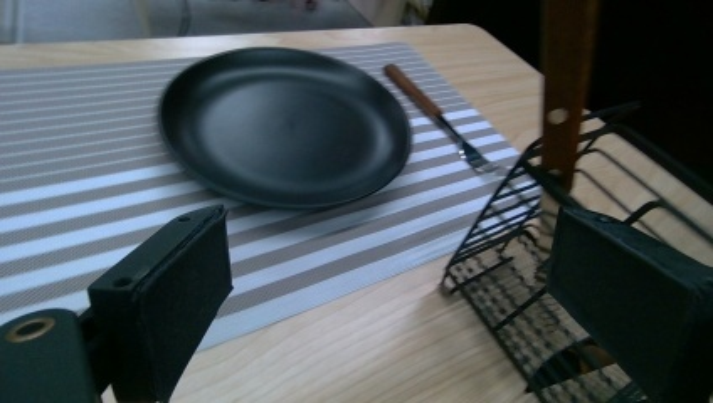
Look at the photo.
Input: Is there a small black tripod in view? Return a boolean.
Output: false
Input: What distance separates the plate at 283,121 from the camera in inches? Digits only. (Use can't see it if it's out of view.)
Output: 13.0
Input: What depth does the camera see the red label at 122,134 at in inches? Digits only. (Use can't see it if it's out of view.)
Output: can't see it
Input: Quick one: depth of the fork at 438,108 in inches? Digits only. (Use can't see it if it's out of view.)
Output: 15.6
